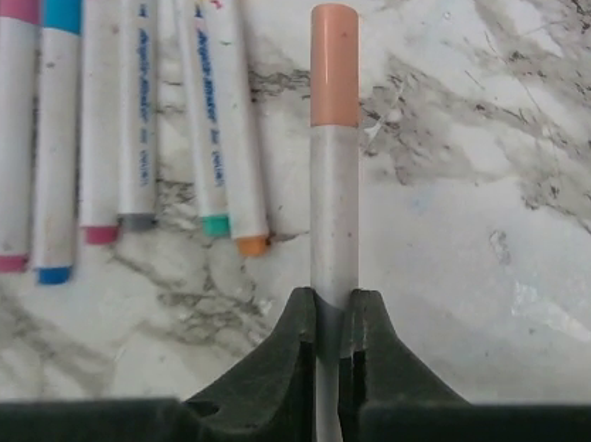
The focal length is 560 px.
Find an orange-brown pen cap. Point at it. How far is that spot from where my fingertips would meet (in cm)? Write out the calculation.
Where the fingertips would meet: at (338, 299), depth ≈ 14.9 cm
Orange-brown pen cap: at (335, 21), depth ≈ 13.7 cm
Forward = object depth − fingertip depth = 13.7 − 14.9 = -1.2 cm
Right of the fingertips ≈ 0.0 cm
Down from the fingertips ≈ -6.9 cm
Total distance = √(forward² + right² + down²) = √((-1.2)² + 0.0² + (-6.9)²) = 7.0 cm
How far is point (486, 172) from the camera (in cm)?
19.9
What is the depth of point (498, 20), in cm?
19.8
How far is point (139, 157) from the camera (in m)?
0.198
